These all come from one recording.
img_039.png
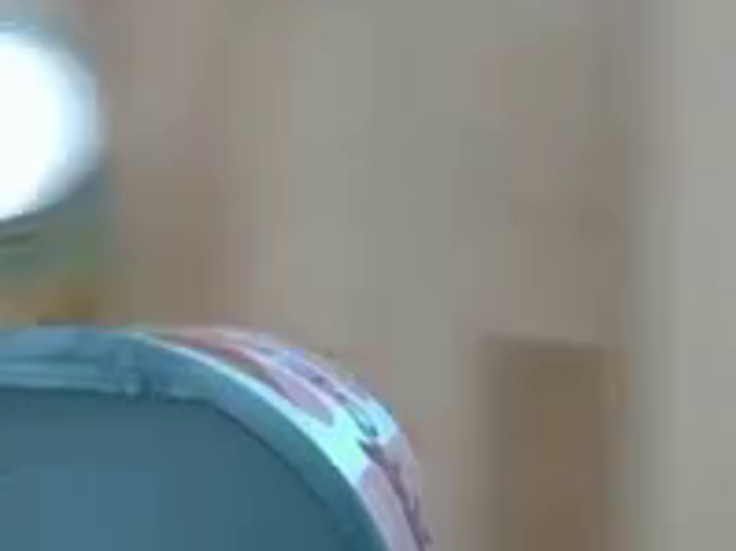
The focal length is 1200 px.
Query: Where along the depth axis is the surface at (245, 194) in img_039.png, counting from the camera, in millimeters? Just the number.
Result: 445
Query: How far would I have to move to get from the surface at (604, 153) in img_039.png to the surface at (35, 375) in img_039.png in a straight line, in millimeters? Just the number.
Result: 383
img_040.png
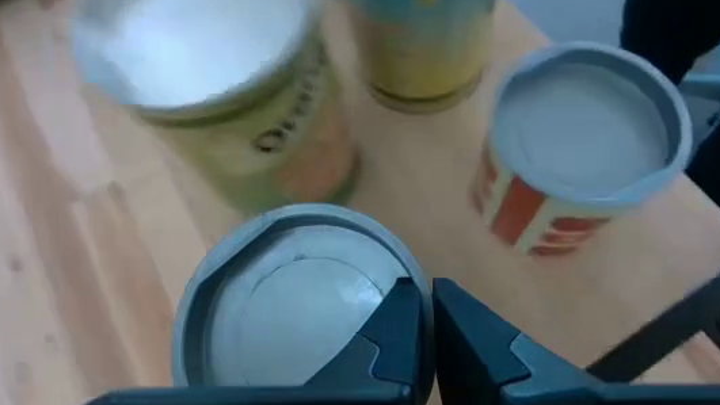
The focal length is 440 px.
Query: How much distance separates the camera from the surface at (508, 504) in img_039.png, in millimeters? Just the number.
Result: 417
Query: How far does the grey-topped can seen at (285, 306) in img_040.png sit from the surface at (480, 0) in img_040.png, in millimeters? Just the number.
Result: 129
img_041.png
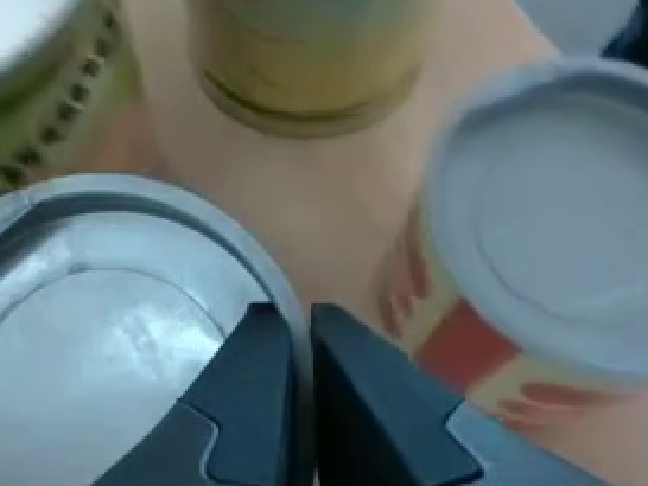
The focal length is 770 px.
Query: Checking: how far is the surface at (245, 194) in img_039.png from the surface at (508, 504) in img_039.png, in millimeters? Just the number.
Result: 147
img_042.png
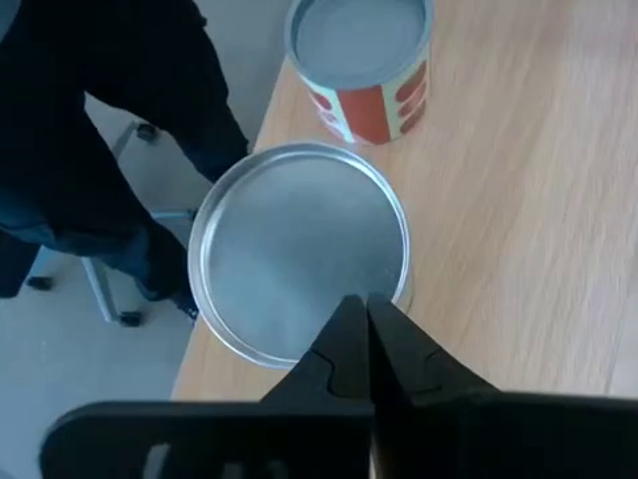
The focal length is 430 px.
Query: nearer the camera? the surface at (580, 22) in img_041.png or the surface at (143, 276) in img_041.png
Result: surface at (143, 276) in img_041.png
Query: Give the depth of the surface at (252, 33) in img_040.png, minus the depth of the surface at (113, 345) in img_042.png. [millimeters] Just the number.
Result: -1055
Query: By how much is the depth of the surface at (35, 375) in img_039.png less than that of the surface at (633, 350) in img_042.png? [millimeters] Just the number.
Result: 198
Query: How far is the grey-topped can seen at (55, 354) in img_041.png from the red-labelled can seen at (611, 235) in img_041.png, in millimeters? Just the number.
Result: 100
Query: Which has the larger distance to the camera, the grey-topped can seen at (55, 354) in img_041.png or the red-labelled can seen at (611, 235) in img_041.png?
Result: red-labelled can
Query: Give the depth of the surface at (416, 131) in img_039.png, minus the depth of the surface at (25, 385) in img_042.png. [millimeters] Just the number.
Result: -763
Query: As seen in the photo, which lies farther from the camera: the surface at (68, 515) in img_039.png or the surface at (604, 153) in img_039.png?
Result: surface at (604, 153) in img_039.png
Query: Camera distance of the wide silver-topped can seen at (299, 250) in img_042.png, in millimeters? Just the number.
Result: 130
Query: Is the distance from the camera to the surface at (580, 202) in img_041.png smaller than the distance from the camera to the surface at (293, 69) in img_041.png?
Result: Yep.
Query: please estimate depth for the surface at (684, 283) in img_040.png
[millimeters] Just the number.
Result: 168
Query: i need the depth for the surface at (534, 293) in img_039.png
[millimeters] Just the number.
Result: 445
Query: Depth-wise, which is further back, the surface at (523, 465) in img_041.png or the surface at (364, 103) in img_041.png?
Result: surface at (364, 103) in img_041.png
